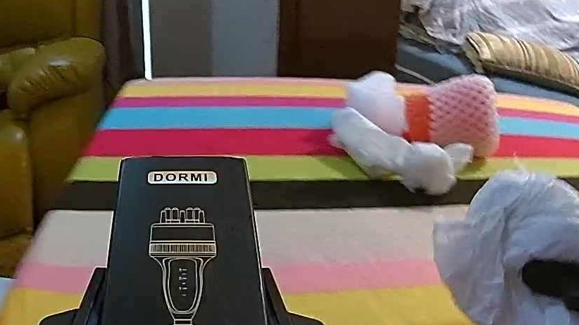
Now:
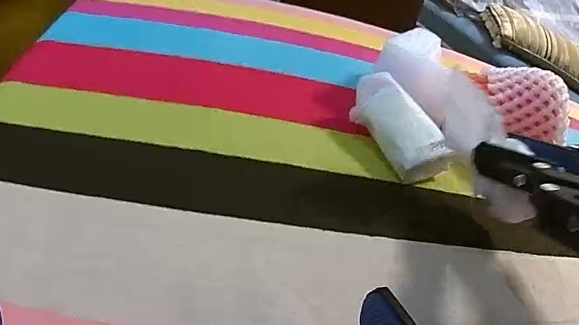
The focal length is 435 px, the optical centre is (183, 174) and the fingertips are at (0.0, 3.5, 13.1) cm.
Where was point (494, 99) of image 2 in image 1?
[431, 109]
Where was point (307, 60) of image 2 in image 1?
[297, 115]
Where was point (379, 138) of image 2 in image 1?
[351, 152]
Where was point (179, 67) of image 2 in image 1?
[204, 135]
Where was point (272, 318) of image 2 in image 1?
[290, 255]
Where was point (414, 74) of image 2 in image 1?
[371, 105]
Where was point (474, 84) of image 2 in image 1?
[418, 102]
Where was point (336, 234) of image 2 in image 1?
[327, 211]
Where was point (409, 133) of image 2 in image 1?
[368, 143]
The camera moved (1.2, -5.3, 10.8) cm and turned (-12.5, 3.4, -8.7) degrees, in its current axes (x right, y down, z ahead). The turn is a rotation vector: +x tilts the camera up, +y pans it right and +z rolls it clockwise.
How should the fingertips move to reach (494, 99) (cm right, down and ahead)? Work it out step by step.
Same point in image 1: (431, 109)
Lens distortion: too large to triangulate
Estimated depth ≈ 24.4 cm
Right of the camera ≈ 21.9 cm
Down from the camera ≈ -5.3 cm
From the fingertips = (right, down, depth) − fingertips = (21.9, -5.3, 24.4) − (0.0, 3.5, 13.1) = (21.9, -8.8, 11.3) cm
Between the fingers? no
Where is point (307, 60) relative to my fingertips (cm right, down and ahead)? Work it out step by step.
Same point in image 1: (297, 115)
Lens distortion: too large to triangulate
Estimated depth ≈ 34.0 cm
Right of the camera ≈ 10.3 cm
Down from the camera ≈ -9.5 cm
From the fingertips = (right, down, depth) − fingertips = (10.3, -9.5, 34.0) − (0.0, 3.5, 13.1) = (10.3, -13.0, 20.9) cm
Between the fingers? no
